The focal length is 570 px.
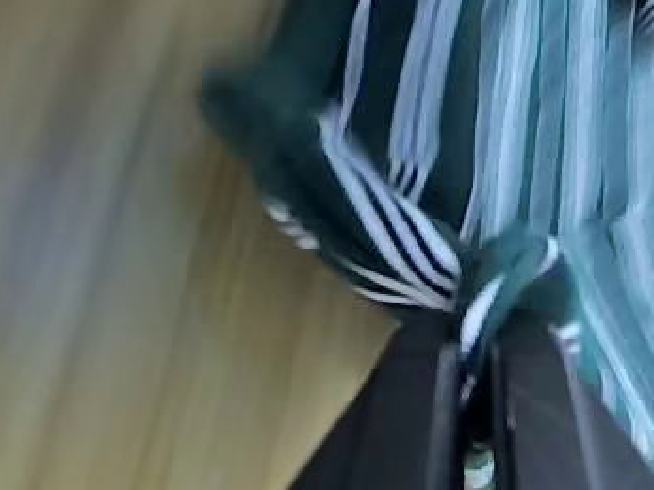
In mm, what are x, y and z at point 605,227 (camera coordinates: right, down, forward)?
(91, -6, 177)

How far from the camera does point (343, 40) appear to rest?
0.491 ft

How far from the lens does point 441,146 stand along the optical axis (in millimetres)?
151

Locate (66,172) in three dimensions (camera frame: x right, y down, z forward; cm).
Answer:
(-5.5, -1.5, 13.5)

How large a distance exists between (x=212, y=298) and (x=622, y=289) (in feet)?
0.420

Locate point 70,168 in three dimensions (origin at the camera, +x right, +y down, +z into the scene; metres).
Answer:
(-0.054, -0.016, 0.136)

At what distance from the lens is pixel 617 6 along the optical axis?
19.9 centimetres

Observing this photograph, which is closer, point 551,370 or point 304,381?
point 551,370

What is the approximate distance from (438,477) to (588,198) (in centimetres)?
14.1

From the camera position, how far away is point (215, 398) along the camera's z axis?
0.438ft

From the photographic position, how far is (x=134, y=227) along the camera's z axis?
0.137 meters

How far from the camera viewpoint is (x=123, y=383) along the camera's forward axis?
12.8cm

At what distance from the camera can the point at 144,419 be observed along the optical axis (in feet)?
0.418

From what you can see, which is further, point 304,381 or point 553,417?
point 304,381

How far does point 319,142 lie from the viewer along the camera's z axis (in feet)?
0.405

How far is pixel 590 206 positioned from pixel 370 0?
0.091 metres

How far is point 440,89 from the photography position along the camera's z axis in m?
0.156

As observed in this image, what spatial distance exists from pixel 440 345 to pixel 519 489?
2.2 cm

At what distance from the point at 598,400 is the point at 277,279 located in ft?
0.312

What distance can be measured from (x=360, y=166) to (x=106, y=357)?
0.218 ft
